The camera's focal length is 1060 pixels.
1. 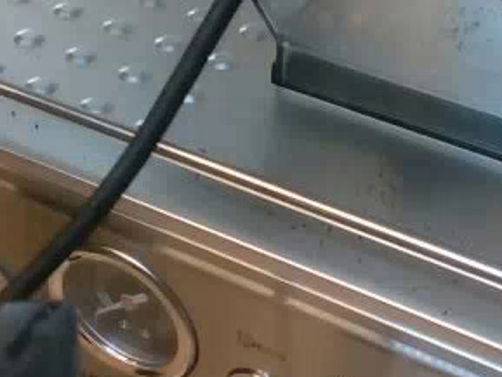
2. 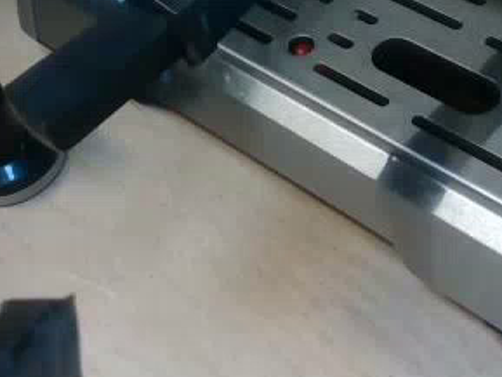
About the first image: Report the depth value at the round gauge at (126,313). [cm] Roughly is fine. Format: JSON {"result_cm": 29}
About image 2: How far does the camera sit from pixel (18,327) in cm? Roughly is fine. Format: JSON {"result_cm": 11}
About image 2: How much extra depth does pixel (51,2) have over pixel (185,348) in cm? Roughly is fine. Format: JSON {"result_cm": 7}
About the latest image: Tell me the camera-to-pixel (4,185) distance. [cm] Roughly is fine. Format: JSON {"result_cm": 47}
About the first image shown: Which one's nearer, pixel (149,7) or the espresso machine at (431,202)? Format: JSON {"result": "espresso machine at (431,202)"}
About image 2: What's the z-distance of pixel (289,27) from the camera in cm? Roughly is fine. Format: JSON {"result_cm": 43}
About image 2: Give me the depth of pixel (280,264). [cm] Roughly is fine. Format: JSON {"result_cm": 43}
